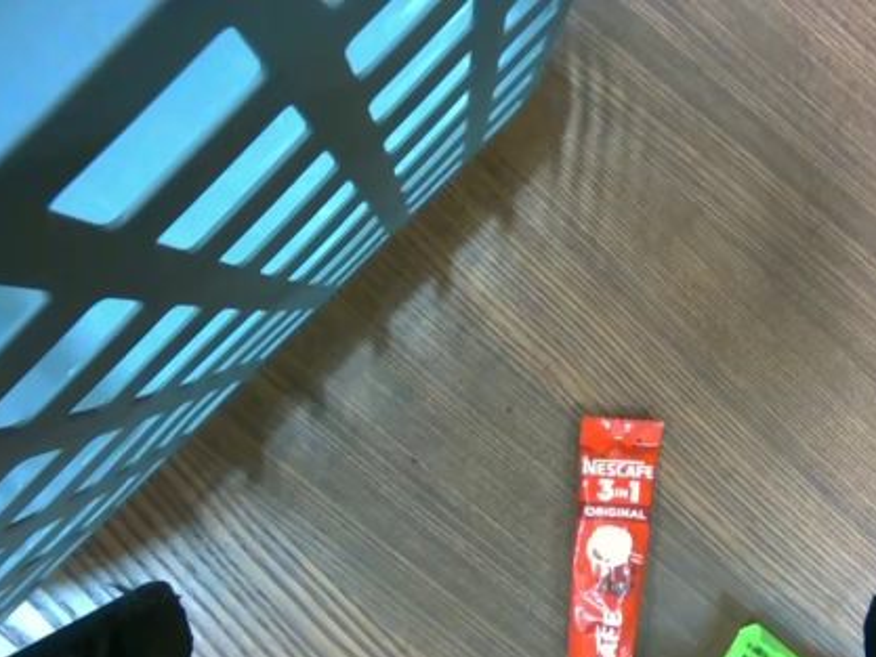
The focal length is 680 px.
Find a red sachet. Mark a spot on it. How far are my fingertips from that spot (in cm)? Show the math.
Where the fingertips would meet: pixel (525, 620), depth ≈ 9.5 cm
Red sachet: pixel (620, 441), depth ≈ 28.6 cm
Forward = object depth - fingertip depth = 28.6 - 9.5 = 19.1 cm
Right of the fingertips ≈ 3.8 cm
Down from the fingertips ≈ -0.8 cm
Distance = √(forward² + right² + down²) = √(19.1² + 3.8² + (-0.8)²) = 19.5 cm
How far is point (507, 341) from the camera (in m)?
0.29
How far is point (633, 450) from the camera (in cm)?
28.6
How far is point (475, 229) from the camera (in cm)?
28.9
